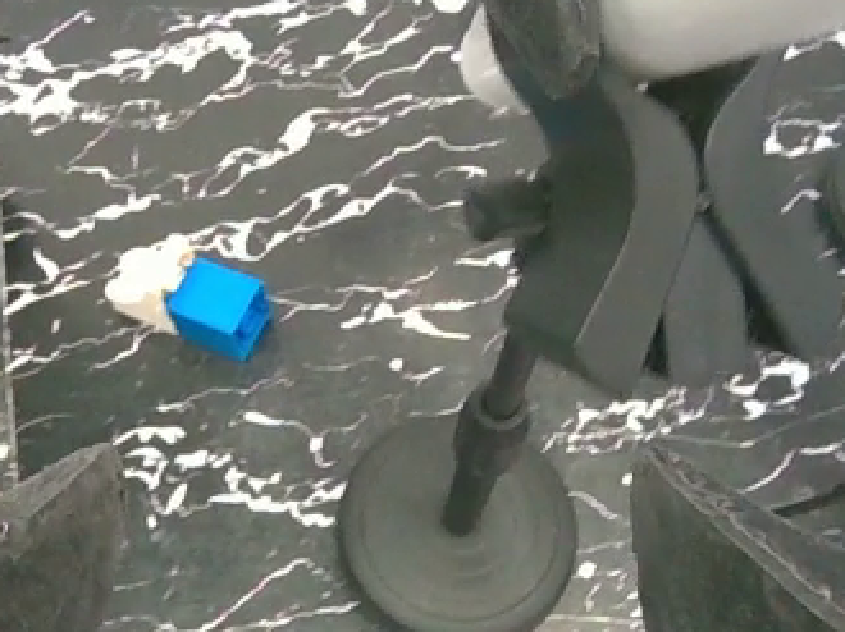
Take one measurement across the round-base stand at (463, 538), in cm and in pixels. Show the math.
Real size: about 11.0 cm
Edges: (344, 492), (568, 579)
Size in the image = sqrt((568 - 344)^2 + (579 - 492)^2) = 240 px
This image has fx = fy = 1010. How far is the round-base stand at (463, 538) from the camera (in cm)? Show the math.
Distance from the camera = focal length * real size / size in the image = 1010 * 11.0 / 240 = 46.3 cm
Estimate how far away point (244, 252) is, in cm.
54.5
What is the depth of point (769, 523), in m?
0.11
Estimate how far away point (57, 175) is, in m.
0.57
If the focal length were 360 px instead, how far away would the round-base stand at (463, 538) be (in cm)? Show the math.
Distance from the camera = focal length * real size / size in the image = 360 * 11.0 / 240 = 16.5 cm
